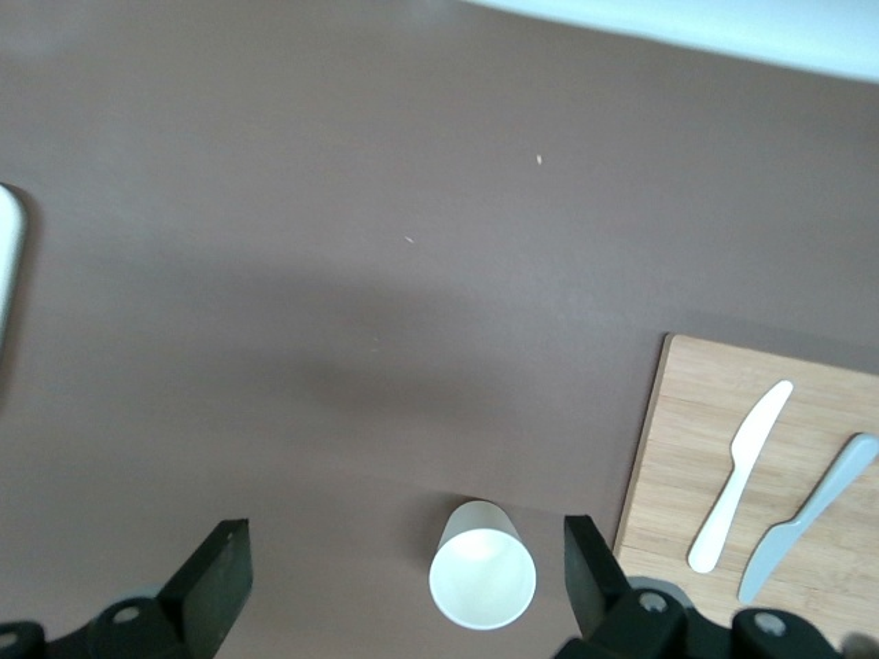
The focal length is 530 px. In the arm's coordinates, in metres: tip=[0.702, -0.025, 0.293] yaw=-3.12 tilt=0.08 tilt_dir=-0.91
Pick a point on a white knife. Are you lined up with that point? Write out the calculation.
White knife: at (740, 474)
Spot straight below the gripper: (443, 384)
Offset right in the picture: about 0.243 m
Offset up in the picture: about -0.075 m
Picture right, in the arm's axes = (cos(yaw), sin(yaw)) = (cos(-3.12), sin(-3.12)) = (-1.000, -0.022)
Picture up, in the arm's axes = (-sin(yaw), cos(yaw)) = (0.022, -1.000)
Move = offset right * picture right + offset up * picture up = 0.243 * (-1.000, -0.022) + (-0.075) * (0.022, -1.000) = (-0.245, 0.070) m
New position = tip + move = (0.702, -0.025) + (-0.245, 0.070) = (0.457, 0.045) m
Distance to move = sqrt((-0.245)^2 + 0.070^2) = 0.255 m
Lined up (within 0.02 m)? 0.255 >= 0.02, so no
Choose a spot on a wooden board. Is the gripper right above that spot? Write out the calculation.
Wooden board: at (702, 412)
Spot straight below the gripper: (443, 384)
Offset right in the picture: about 0.213 m
Offset up in the picture: about -0.024 m
Picture right, in the arm's axes = (cos(yaw), sin(yaw)) = (cos(-3.12), sin(-3.12)) = (-1.000, -0.022)
Picture up, in the arm's axes = (-sin(yaw), cos(yaw)) = (0.022, -1.000)
Move = offset right * picture right + offset up * picture up = 0.213 * (-1.000, -0.022) + (-0.024) * (0.022, -1.000) = (-0.214, 0.019) m
New position = tip + move = (0.702, -0.025) + (-0.214, 0.019) = (0.488, -0.006) m
Distance to move = sqrt((-0.214)^2 + 0.019^2) = 0.215 m
Lined up (within 0.02 m)? 0.215 >= 0.02, so no
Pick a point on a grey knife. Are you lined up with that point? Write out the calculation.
Grey knife: at (811, 514)
Spot straight below the gripper: (443, 384)
Offset right in the picture: about 0.301 m
Offset up in the picture: about -0.109 m
Picture right, in the arm's axes = (cos(yaw), sin(yaw)) = (cos(-3.12), sin(-3.12)) = (-1.000, -0.022)
Picture up, in the arm's axes = (-sin(yaw), cos(yaw)) = (0.022, -1.000)
Move = offset right * picture right + offset up * picture up = 0.301 * (-1.000, -0.022) + (-0.109) * (0.022, -1.000) = (-0.303, 0.102) m
New position = tip + move = (0.702, -0.025) + (-0.303, 0.102) = (0.399, 0.077) m
Distance to move = sqrt((-0.303)^2 + 0.102^2) = 0.320 m
Lined up (within 0.02 m)? 0.320 >= 0.02, so no
